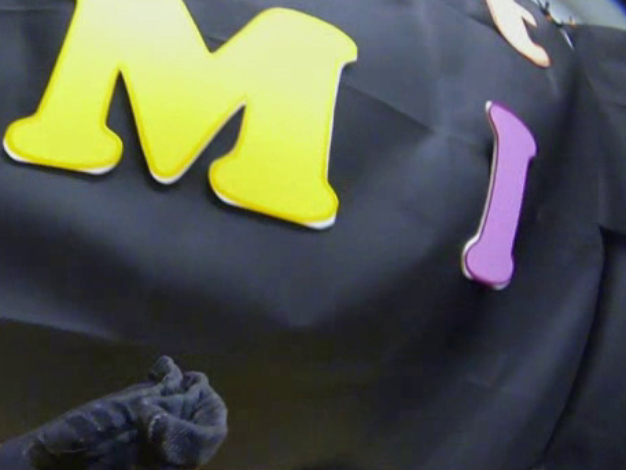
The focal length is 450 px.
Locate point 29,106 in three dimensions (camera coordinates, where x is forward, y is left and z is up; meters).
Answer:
(0.338, 0.243, 0.153)

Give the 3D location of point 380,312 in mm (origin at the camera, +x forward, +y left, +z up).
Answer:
(518, -84, -97)

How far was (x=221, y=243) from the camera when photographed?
43.0cm

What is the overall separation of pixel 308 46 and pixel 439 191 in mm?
246

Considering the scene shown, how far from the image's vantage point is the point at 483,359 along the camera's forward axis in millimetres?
629

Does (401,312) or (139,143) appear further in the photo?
(401,312)

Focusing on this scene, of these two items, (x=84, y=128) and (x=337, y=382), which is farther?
(x=337, y=382)

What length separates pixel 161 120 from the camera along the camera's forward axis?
0.401 metres

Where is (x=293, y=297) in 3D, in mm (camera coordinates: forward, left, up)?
(464, 21, -74)

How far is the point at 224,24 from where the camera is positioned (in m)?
0.450

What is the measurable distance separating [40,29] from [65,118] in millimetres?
125

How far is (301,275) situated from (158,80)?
0.882 ft

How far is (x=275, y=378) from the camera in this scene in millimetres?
459

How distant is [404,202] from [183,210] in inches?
10.36

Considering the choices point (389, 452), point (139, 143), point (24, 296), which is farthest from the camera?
point (389, 452)

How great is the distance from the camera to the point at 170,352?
1.320ft

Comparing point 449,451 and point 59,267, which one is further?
point 449,451

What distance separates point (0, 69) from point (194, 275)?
0.306 m

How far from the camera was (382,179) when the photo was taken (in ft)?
1.725

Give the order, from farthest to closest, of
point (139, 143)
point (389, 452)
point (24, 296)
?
point (389, 452), point (139, 143), point (24, 296)

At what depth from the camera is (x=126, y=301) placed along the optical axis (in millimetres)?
377

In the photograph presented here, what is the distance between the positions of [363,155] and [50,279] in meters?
0.382

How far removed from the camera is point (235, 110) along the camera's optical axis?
43.7 centimetres
